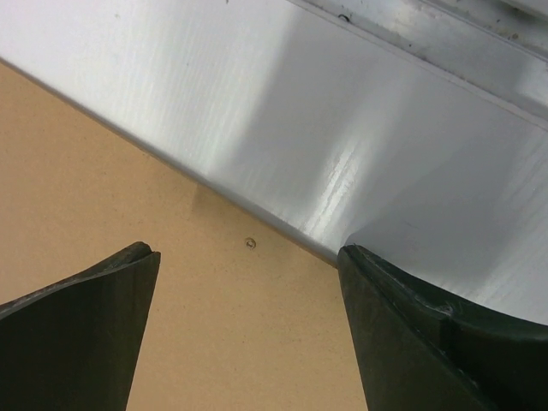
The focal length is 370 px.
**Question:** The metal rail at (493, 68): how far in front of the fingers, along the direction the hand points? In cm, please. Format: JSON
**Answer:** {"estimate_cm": 2.2}

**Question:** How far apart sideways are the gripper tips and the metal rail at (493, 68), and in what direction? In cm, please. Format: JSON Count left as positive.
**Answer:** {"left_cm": -7.7}

